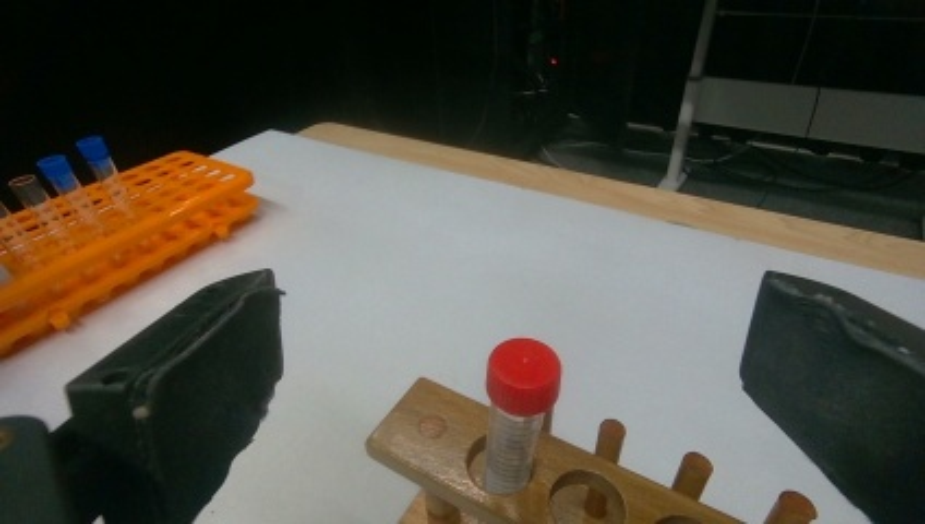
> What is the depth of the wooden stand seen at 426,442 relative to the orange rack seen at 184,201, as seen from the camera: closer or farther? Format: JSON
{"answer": "closer"}
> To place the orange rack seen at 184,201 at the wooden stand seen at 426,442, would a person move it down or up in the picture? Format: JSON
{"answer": "down"}
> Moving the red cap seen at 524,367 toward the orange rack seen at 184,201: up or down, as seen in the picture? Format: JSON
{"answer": "up"}
